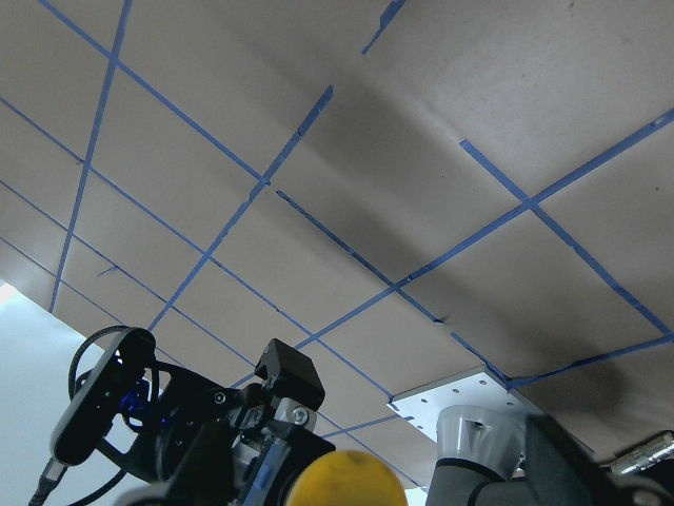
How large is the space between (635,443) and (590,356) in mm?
208

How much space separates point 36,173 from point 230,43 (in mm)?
547

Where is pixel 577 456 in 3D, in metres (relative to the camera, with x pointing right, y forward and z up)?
(0.058, 0.118, -0.049)

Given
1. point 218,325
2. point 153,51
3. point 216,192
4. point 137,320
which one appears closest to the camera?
point 153,51

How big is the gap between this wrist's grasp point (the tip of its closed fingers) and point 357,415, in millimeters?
921

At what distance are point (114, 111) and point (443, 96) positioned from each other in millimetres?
462

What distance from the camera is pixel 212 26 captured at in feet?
1.730

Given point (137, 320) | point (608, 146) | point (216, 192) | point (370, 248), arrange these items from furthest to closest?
point (137, 320), point (216, 192), point (370, 248), point (608, 146)

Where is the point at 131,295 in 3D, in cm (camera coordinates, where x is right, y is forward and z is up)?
(-45.3, 106.5, -9.3)

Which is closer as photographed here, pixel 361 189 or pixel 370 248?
pixel 361 189

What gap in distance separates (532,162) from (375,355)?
0.467 m

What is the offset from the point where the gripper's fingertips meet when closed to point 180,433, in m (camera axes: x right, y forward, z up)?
(-0.109, 0.140, -0.053)

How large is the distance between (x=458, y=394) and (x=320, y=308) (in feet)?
0.882

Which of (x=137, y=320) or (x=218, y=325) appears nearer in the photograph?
(x=218, y=325)

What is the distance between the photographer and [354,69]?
19.60 inches

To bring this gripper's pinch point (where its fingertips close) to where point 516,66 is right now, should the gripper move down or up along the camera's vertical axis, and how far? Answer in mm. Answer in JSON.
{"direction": "up", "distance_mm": 224}

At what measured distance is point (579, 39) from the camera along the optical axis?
40.2 cm

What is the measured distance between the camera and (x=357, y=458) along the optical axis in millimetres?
174

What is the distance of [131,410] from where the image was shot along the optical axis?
314 millimetres

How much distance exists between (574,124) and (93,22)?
55.4cm

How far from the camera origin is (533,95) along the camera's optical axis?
448mm

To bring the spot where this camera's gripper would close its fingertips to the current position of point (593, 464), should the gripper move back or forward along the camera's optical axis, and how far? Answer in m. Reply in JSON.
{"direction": "back", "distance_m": 0.044}

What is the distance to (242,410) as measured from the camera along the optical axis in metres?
0.284

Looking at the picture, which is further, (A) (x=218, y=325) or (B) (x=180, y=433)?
(A) (x=218, y=325)

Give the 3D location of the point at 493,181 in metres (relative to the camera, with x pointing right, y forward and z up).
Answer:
(0.165, 0.526, 0.076)

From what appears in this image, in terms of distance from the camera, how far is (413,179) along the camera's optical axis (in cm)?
56.4

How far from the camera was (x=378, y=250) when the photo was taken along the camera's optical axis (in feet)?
2.185
